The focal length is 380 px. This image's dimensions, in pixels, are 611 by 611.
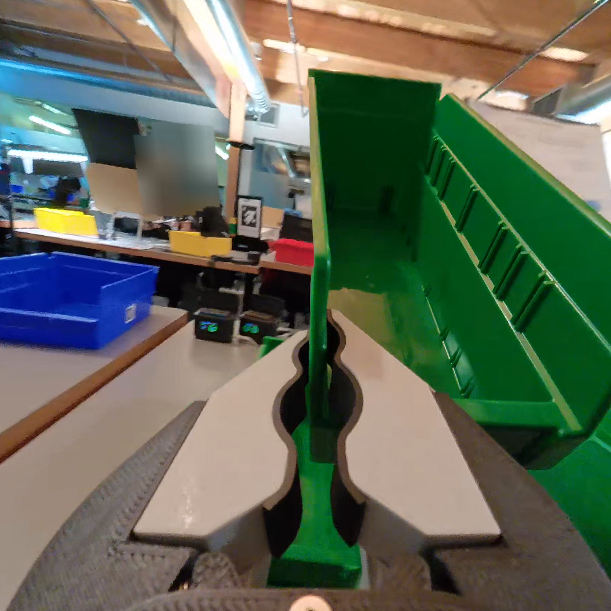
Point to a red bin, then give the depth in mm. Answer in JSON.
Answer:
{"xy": [291, 250], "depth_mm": 2019}

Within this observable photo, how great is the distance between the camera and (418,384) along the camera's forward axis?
97 mm

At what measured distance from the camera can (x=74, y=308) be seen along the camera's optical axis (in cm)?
81.6

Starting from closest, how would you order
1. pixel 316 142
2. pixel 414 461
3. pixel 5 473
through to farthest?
pixel 414 461 < pixel 316 142 < pixel 5 473

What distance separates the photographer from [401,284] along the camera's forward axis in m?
0.28

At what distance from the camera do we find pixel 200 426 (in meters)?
0.08

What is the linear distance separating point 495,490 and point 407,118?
1.029 ft

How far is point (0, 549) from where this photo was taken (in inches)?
9.67

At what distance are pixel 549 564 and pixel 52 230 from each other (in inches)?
99.00

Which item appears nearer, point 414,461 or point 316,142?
point 414,461

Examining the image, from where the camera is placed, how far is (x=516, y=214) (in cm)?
19.3

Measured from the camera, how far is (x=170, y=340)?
72.3 cm

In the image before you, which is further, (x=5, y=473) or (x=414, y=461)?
(x=5, y=473)

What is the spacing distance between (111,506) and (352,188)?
32.7 centimetres

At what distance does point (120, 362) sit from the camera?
598 mm

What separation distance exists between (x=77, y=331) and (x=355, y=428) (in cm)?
61.4

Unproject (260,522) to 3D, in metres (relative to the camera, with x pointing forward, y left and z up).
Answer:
(0.063, 0.008, -0.039)

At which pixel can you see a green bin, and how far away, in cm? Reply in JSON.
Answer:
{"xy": [476, 262], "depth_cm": 21.7}

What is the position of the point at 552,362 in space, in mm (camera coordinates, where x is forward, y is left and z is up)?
(149, -100, -24)

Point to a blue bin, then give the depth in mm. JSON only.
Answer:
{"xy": [51, 292], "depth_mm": 805}
